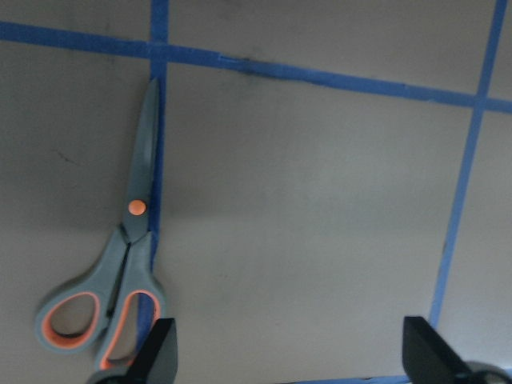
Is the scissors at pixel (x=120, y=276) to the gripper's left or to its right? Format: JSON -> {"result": "left"}
